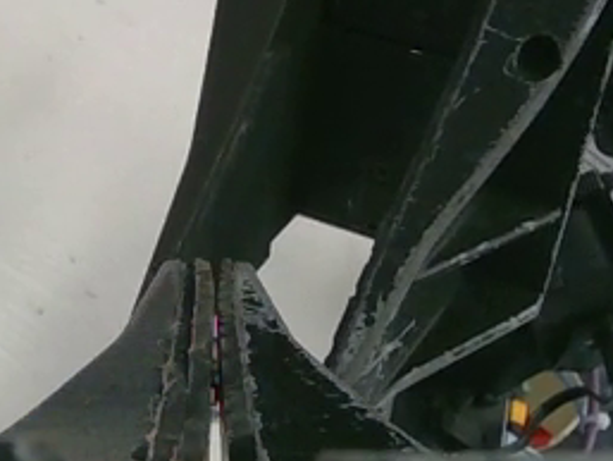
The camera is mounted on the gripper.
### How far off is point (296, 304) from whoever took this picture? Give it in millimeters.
530 millimeters

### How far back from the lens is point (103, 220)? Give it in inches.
19.0 inches

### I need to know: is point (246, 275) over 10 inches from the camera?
no

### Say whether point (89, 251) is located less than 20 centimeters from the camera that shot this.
no

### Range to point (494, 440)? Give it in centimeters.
55.8 centimeters

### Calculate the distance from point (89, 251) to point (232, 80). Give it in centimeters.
30.1 centimeters

